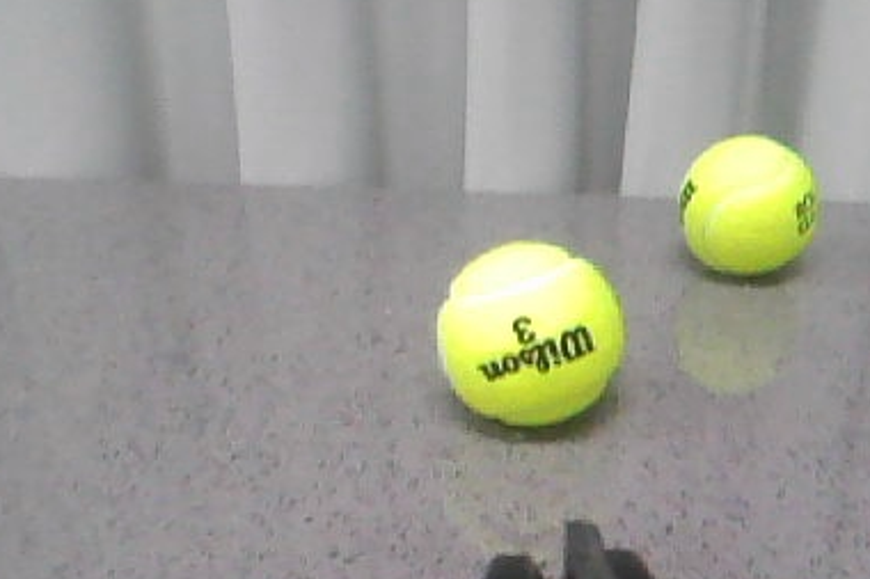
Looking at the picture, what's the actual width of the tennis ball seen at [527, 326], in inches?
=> 2.7 in
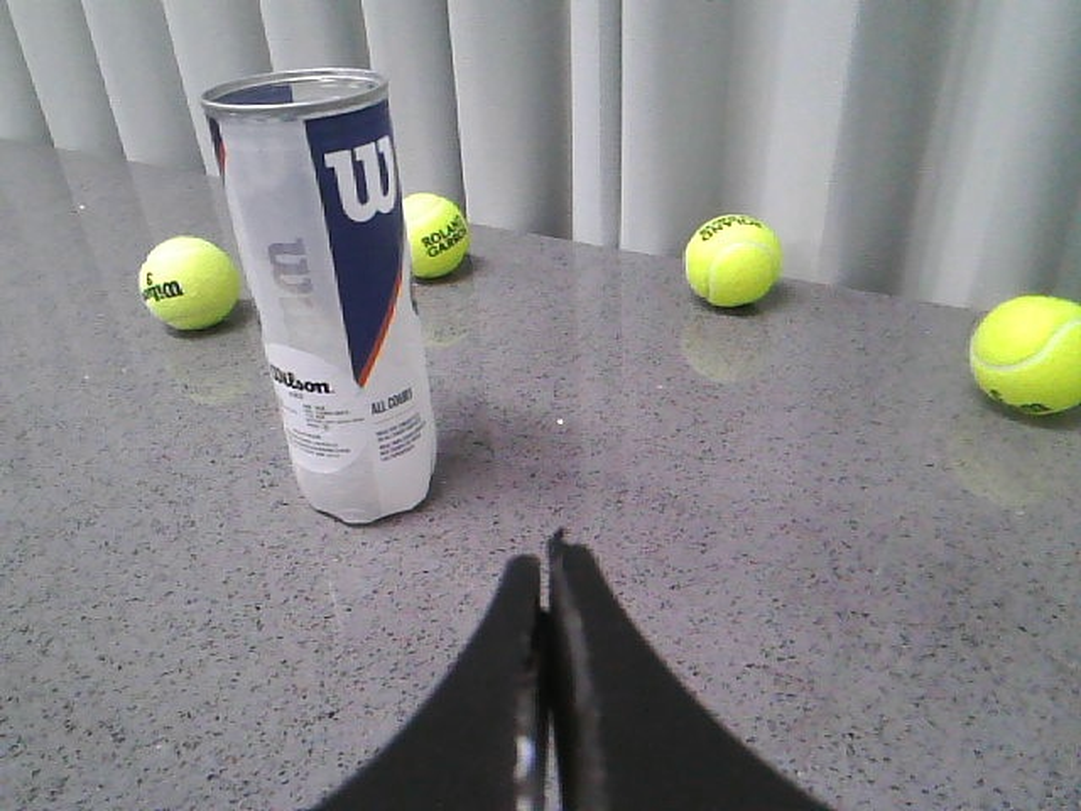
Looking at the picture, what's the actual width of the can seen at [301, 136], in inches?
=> 2.6 in
